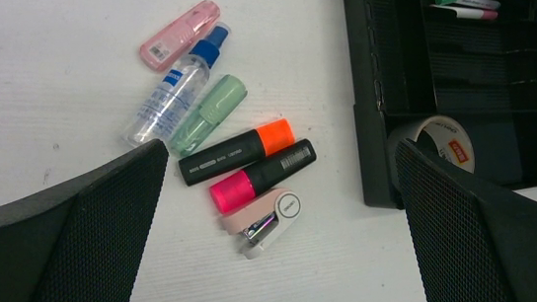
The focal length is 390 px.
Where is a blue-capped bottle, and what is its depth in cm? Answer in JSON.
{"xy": [158, 116], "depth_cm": 30.2}
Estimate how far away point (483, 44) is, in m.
0.51
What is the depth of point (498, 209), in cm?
8.0
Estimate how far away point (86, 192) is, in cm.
9.7
